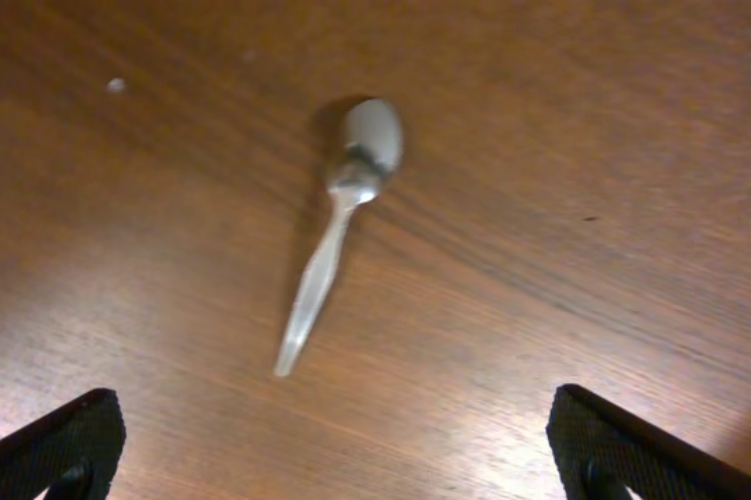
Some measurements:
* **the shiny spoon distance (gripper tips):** 11.3 cm
